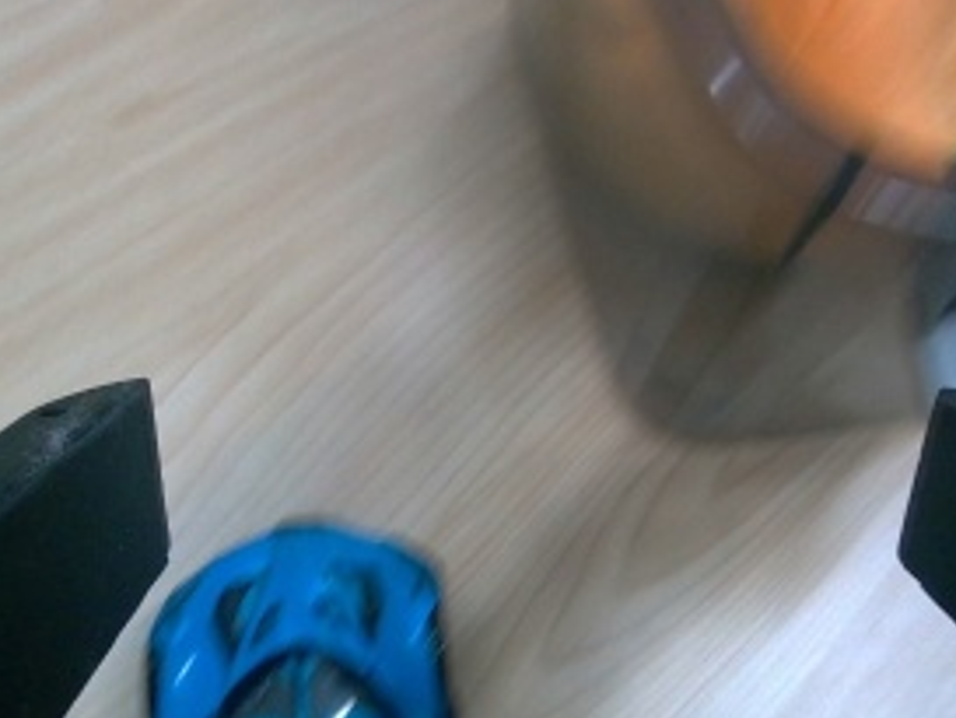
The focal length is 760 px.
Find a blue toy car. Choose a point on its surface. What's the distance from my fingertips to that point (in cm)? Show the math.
Where the fingertips would meet: at (526, 436), depth ≈ 11.4 cm
Blue toy car: at (299, 705), depth ≈ 15.9 cm
Ahead = object depth − fingertip depth = 15.9 − 11.4 = 4.5 cm
Right of the fingertips ≈ -4.4 cm
Down from the fingertips ≈ 6.0 cm
Total distance = √(ahead² + right² + down²) = √(4.5² + (-4.4)² + 6.0²) = 8.7 cm
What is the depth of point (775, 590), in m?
0.199
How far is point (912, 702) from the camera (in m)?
0.188
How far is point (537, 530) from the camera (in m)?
0.204
